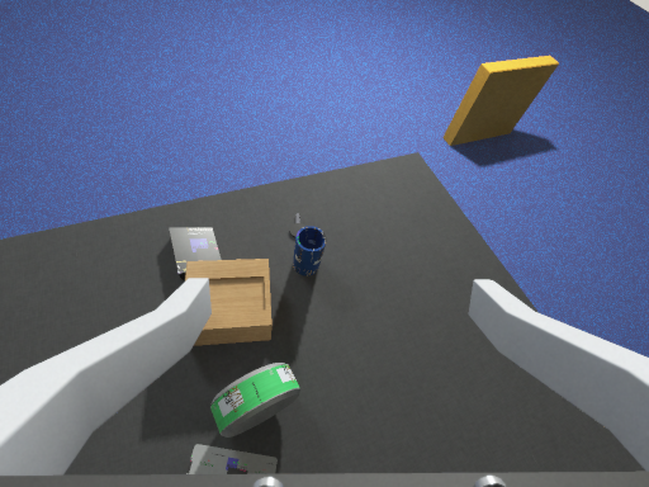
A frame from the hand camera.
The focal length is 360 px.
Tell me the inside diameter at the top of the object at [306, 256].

Approx. 3.3 cm.

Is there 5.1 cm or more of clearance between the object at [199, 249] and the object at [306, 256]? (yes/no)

Yes.

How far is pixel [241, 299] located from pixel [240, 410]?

Approx. 12.8 cm.

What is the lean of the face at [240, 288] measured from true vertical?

Approx. 90°.

